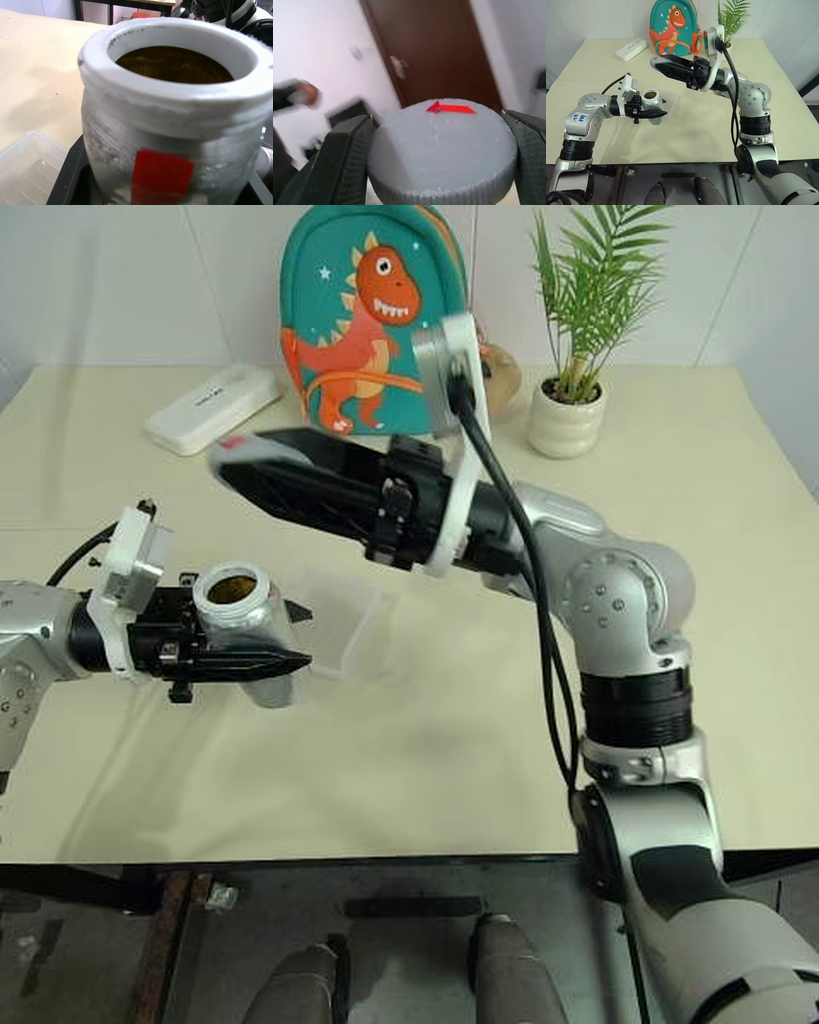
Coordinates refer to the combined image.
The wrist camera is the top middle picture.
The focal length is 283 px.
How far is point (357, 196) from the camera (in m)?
0.078
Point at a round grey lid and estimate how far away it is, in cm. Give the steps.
Position in the image: (442, 153)
Edges: (367, 161), (516, 158)
Span in the image = √((516 − 367)² + (161 − 158)²) = 149 px
True span ≈ 4.6 cm
Distance = focal length × true span ÷ span in the image = 283 × 4.6 ÷ 149 = 8.7 cm
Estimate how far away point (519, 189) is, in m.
0.091
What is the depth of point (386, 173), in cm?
8.3
